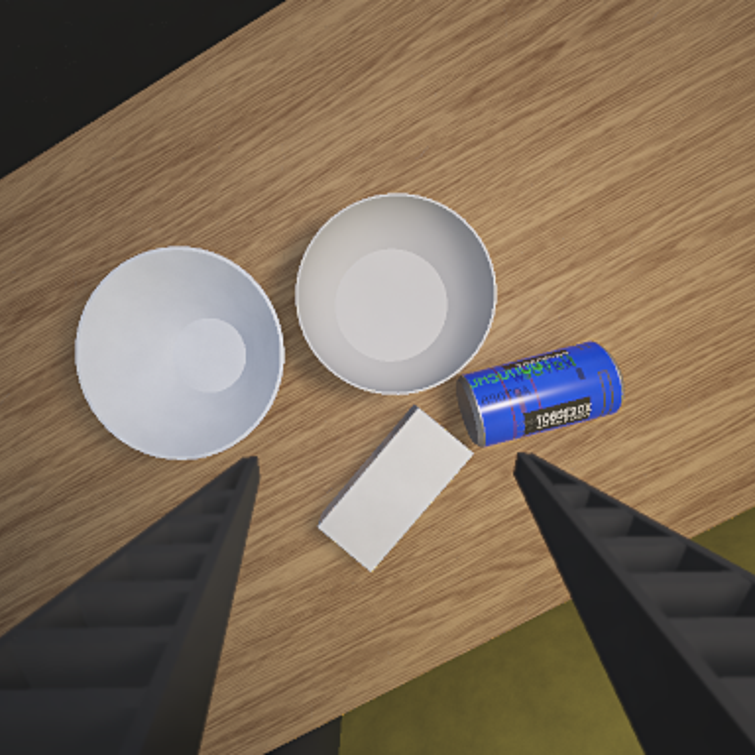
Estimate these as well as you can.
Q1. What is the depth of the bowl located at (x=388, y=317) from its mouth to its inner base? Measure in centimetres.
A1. 6

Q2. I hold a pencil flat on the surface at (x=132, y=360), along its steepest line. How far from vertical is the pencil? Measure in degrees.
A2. 36

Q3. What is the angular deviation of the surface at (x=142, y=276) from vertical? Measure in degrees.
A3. 34

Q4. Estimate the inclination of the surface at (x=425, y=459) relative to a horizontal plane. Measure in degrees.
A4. 0

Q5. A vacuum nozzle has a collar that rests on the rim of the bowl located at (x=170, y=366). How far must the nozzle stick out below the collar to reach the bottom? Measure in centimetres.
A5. 7

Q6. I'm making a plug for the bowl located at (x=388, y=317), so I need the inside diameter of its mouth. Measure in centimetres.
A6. 16

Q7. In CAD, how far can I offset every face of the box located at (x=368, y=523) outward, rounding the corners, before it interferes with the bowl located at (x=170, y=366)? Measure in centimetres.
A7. 10

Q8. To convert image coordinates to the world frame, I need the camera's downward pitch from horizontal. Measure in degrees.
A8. 88

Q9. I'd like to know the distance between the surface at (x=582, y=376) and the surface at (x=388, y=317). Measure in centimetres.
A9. 17

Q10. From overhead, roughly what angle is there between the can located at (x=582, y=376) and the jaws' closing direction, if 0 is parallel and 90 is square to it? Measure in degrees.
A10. 15

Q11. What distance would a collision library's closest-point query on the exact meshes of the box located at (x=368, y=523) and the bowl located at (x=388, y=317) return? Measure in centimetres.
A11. 2

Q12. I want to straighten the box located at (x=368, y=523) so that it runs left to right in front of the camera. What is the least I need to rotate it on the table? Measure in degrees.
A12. 50

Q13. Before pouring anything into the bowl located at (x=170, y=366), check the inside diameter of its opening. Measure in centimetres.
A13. 17

